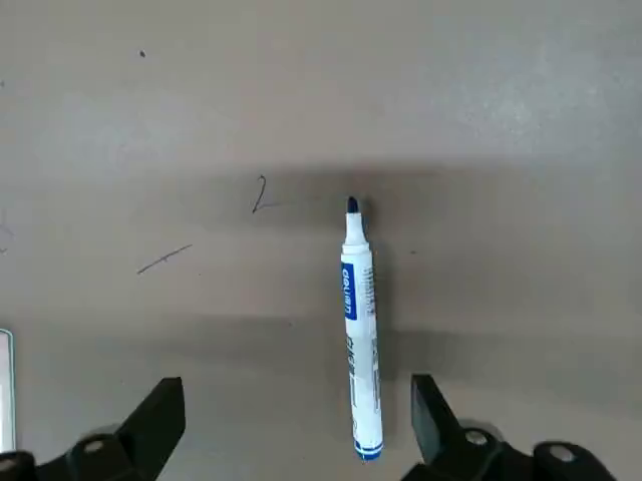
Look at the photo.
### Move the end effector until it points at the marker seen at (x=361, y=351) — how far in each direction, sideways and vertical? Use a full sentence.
For a straight-on approach to the marker seen at (x=361, y=351), shift the end effector 26 millimetres to the right and 3 millimetres up.

